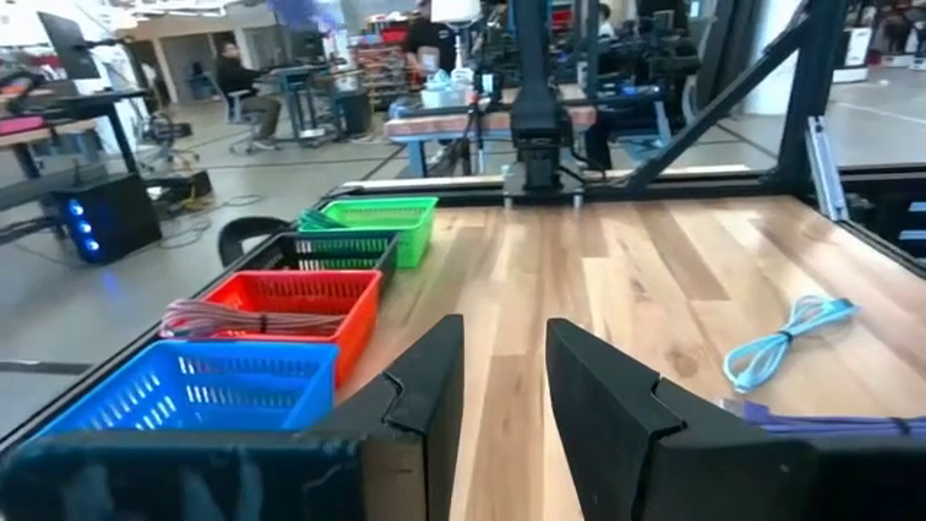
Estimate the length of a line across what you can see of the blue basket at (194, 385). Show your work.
Actual size: about 15.8 cm
Opposite edges: (95, 388), (333, 383)
Apparent size = sqrt((333 - 95)^2 + (388 - 383)^2) = 238 px
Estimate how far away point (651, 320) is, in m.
0.428
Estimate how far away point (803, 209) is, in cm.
66.1
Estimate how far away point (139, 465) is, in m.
0.034
